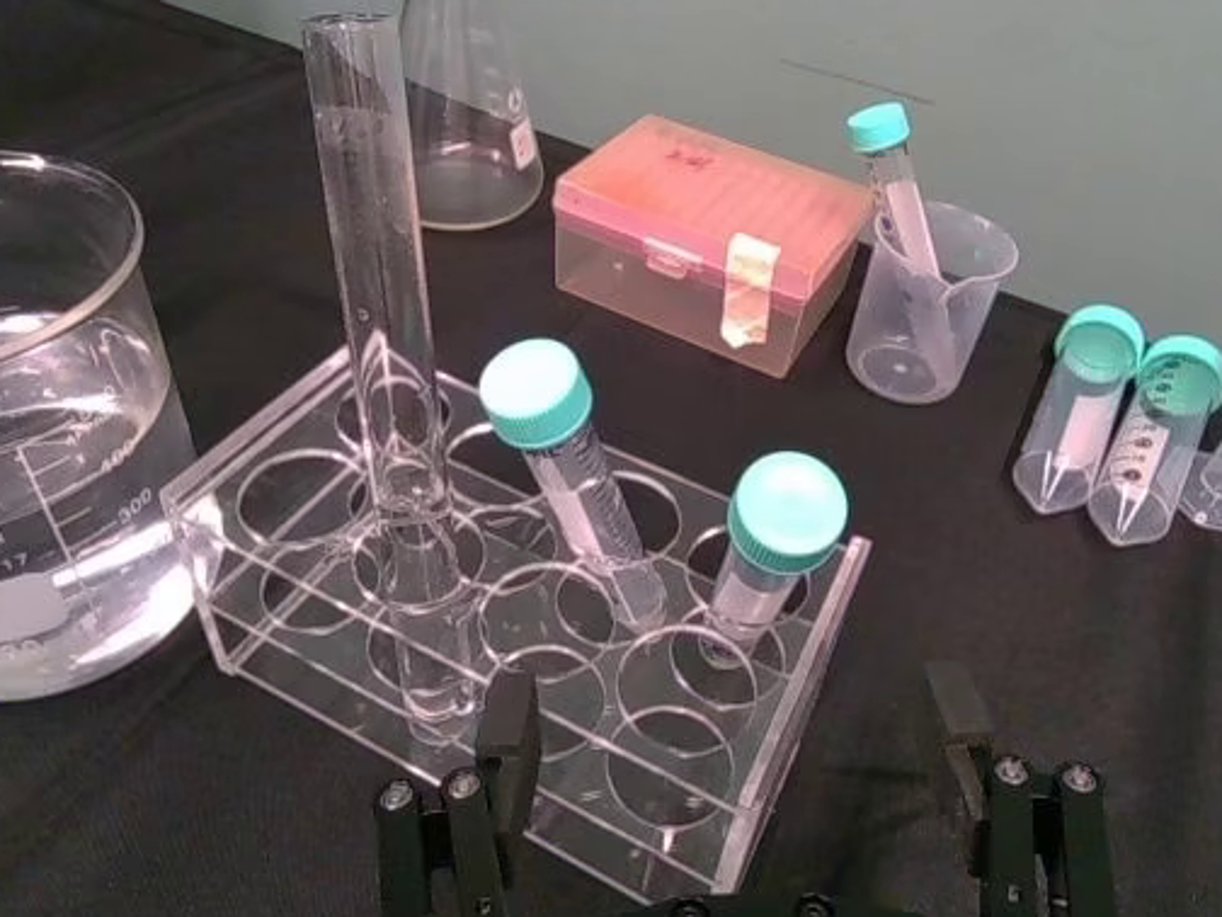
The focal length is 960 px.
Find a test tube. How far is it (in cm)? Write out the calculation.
Pixel: (1097, 348)
Opposite edges: (1042, 396), (1114, 424)
Span in pixels = √((1114 − 1042)² + (424 − 396)²) = 77 px
Real span ≈ 3.1 cm
Depth = focal length × real span / span in pixels = 960 × 3.1 / 77 = 38.6 cm
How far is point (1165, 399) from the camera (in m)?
0.387
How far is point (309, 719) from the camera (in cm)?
26.0
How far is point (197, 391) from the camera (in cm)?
35.5
